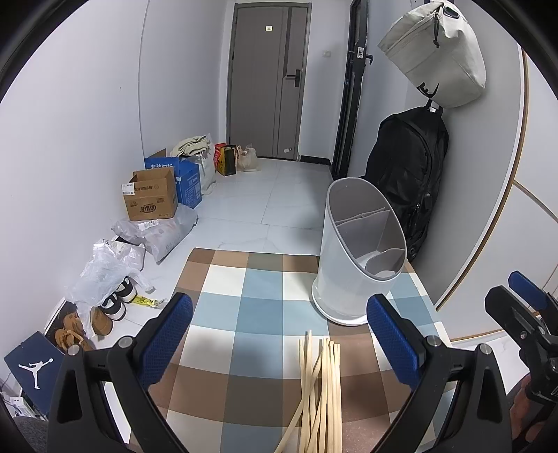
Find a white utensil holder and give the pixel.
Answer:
[359,258]

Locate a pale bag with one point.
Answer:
[436,56]

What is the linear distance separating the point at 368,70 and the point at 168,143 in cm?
140.0

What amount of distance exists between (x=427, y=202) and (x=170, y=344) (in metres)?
0.51

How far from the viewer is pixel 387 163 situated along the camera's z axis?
44.2cm

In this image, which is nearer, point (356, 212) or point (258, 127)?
point (356, 212)

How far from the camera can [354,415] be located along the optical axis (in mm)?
167

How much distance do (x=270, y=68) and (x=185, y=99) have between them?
1.07 meters

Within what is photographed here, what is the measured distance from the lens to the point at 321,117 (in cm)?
206.0

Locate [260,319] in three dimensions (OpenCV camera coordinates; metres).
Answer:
(-0.024, 0.111, 0.278)

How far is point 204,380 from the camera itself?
0.639 feet

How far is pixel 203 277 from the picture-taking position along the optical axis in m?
0.33

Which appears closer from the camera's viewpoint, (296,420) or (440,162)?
(296,420)

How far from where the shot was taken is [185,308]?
3.72 inches

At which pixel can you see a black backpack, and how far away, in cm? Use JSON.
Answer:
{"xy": [408, 181], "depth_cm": 38.0}

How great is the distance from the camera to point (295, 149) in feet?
7.66

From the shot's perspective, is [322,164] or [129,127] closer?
[129,127]

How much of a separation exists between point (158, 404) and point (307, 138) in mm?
2505

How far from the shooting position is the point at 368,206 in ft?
0.88

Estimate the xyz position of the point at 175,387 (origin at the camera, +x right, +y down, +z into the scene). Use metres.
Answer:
(-0.117, 0.170, 0.179)

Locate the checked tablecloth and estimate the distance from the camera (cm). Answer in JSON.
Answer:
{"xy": [244, 314], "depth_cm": 28.3}
